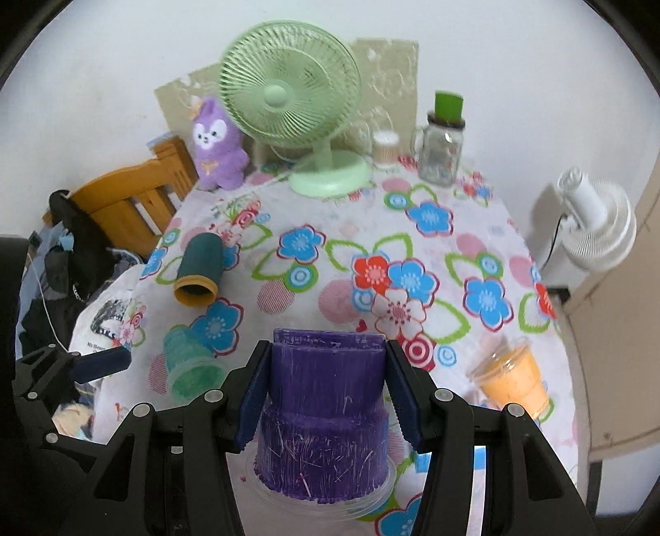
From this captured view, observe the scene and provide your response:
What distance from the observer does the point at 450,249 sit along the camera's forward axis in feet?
1.162

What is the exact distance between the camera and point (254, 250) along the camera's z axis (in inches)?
15.64

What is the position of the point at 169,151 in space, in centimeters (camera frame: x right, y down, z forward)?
(-39.1, -32.2, 47.8)

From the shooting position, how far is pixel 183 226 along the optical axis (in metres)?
0.468

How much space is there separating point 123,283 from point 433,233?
783 millimetres

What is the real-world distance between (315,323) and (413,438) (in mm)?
249

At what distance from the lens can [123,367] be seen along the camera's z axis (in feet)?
0.461

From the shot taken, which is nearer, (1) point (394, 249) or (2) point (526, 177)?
(1) point (394, 249)

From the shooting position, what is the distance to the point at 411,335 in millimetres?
287

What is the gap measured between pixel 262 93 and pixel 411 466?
0.480 metres

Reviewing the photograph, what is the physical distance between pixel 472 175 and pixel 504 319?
1.189 ft

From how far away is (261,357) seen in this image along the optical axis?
10.0 centimetres

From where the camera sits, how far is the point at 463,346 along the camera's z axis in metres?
0.269

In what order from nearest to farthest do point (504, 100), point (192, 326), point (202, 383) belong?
1. point (202, 383)
2. point (192, 326)
3. point (504, 100)

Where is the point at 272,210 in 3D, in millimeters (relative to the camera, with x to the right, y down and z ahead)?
(-104, -134, 454)

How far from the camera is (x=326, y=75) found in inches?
9.42

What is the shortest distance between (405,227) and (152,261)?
48.2cm

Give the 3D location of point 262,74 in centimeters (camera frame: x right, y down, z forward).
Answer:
(-8.6, -27.3, 24.3)

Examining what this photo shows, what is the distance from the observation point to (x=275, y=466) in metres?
0.079

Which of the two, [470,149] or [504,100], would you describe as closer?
[504,100]

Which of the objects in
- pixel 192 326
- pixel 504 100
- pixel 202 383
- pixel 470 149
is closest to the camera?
pixel 202 383

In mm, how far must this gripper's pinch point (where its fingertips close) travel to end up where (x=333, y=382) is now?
38

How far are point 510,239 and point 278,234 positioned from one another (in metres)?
0.404

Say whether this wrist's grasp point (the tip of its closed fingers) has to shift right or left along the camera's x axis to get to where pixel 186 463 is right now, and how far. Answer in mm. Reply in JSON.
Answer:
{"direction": "left", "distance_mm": 37}

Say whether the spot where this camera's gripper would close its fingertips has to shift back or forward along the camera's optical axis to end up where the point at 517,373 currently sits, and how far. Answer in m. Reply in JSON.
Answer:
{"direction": "forward", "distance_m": 0.052}

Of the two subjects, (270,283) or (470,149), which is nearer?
(270,283)

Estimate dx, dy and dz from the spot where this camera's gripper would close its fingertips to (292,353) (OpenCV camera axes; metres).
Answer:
(-0.015, -0.009, -0.034)
